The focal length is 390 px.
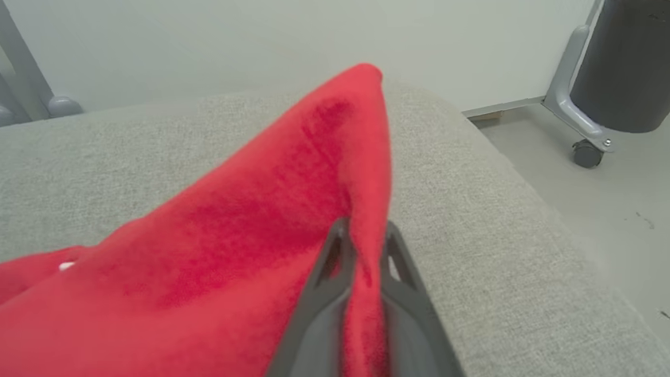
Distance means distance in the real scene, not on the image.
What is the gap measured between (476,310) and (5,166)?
0.318 m

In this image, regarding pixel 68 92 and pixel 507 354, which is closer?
pixel 507 354

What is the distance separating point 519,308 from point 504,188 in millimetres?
98

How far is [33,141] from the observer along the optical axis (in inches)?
11.63

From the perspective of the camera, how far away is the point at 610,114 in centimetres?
88.8

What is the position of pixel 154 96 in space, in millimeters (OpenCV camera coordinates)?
(-275, -140, 612)

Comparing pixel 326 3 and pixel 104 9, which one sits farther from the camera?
pixel 326 3

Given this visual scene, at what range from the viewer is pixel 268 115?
322 millimetres

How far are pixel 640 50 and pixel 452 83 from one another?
399 mm

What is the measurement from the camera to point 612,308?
20.1 centimetres

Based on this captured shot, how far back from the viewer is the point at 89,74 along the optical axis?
1.853 feet

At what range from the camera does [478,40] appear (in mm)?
731

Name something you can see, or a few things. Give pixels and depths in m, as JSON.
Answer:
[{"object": "dark round bin", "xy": [660, 47], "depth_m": 0.752}]

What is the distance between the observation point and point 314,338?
0.226 feet

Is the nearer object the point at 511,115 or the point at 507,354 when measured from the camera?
the point at 507,354

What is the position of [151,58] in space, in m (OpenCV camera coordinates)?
(-0.262, -0.187, 0.575)

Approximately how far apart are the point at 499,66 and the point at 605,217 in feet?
1.173

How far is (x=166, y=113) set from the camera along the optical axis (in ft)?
1.057
